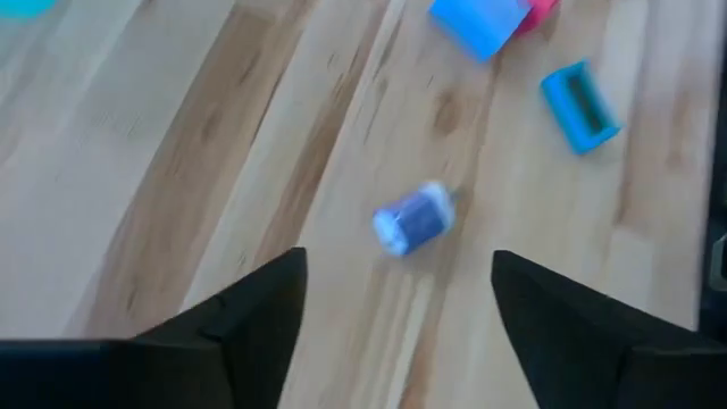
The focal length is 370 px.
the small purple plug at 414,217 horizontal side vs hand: Right
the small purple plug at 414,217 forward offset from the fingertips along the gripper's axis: 9.3 centimetres
